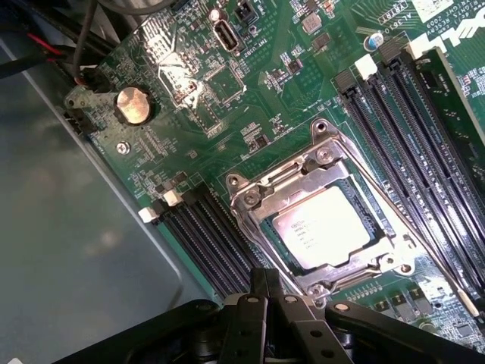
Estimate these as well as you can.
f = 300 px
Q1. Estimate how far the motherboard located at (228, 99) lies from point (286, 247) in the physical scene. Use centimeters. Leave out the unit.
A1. 9.1

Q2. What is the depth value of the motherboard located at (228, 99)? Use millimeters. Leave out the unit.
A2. 158

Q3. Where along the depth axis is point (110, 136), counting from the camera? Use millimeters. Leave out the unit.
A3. 179

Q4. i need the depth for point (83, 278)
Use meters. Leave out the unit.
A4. 0.138

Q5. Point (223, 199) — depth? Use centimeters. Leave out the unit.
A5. 17.8

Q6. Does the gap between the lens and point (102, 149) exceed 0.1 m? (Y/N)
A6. Y

